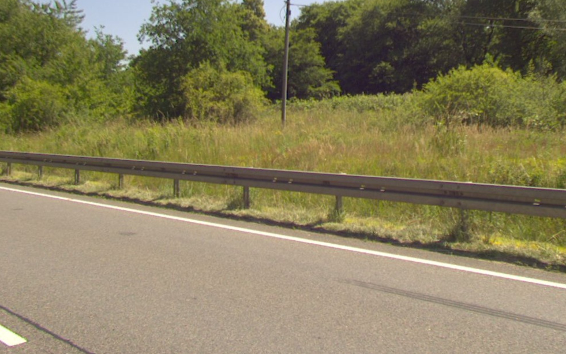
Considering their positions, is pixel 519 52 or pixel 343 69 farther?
pixel 343 69

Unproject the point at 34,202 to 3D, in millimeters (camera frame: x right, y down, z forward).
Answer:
(-4585, 448, 10960)

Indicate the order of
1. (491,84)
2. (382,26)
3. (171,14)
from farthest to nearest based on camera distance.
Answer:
(382,26) > (171,14) > (491,84)

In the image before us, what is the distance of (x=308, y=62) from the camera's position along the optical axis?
4313 cm

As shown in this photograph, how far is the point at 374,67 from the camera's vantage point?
155 feet

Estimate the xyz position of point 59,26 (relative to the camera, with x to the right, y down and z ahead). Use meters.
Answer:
(-15.05, -9.87, 38.53)

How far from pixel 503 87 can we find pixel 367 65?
24.2 m

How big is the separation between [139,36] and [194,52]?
13.0ft

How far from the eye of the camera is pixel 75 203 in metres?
10.9

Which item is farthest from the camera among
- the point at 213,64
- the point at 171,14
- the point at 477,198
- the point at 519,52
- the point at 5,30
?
the point at 519,52

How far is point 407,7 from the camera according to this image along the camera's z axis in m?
47.9

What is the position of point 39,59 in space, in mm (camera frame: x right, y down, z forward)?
(-17025, -7989, 40370)

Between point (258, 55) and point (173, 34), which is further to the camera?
point (258, 55)

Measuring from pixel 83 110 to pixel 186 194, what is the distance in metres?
16.6

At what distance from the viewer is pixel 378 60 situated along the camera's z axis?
47383 millimetres

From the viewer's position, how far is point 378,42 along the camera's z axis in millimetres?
48249

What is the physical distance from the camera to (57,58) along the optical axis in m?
34.3

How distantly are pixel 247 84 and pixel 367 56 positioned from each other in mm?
22640

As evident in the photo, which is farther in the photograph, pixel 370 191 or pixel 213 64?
pixel 213 64

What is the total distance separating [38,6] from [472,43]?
1268 inches

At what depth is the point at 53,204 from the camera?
35.0 ft

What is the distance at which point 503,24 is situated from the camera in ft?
147

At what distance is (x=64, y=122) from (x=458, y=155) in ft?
62.8
